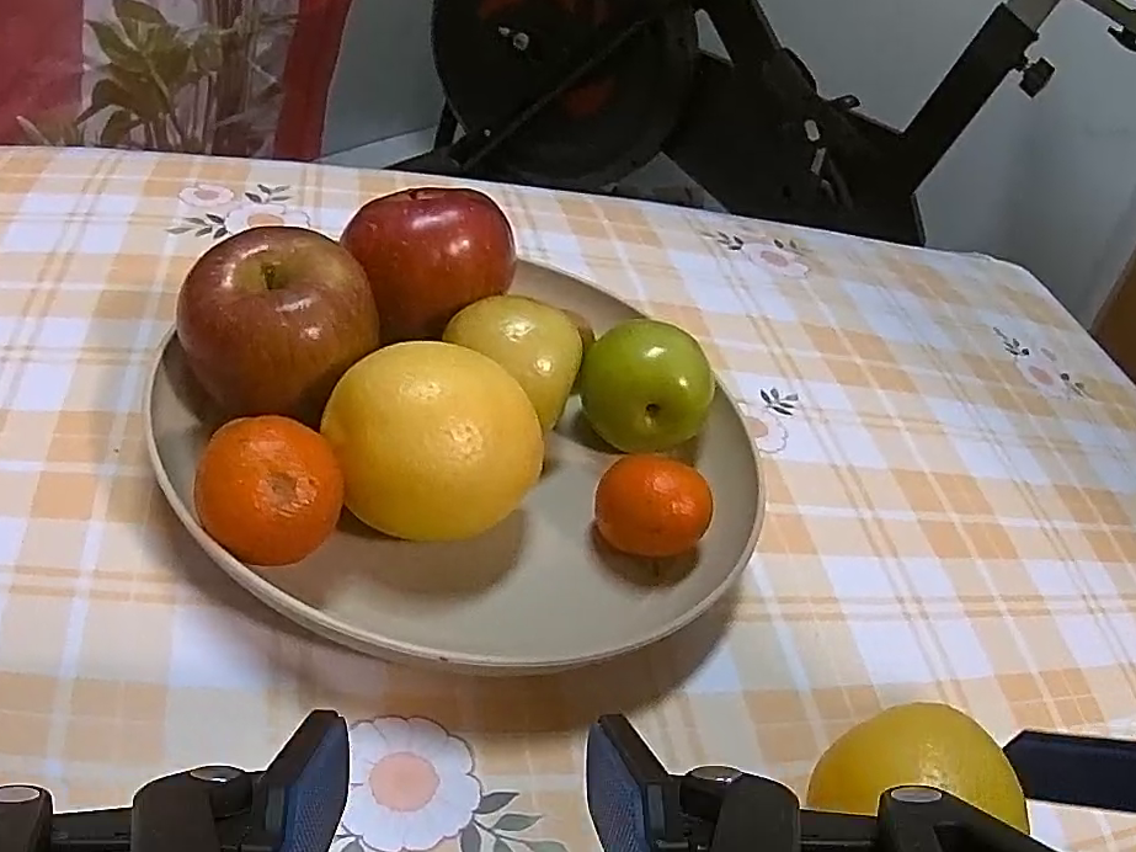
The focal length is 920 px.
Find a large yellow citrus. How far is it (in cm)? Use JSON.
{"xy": [436, 441], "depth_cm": 23.7}
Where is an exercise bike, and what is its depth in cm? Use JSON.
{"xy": [574, 68], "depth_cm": 126.4}
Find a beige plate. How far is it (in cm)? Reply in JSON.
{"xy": [532, 596], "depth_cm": 26.6}
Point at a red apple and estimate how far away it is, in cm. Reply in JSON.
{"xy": [436, 251], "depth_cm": 29.2}
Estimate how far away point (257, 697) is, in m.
0.23
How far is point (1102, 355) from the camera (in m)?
0.50
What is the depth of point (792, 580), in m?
0.30
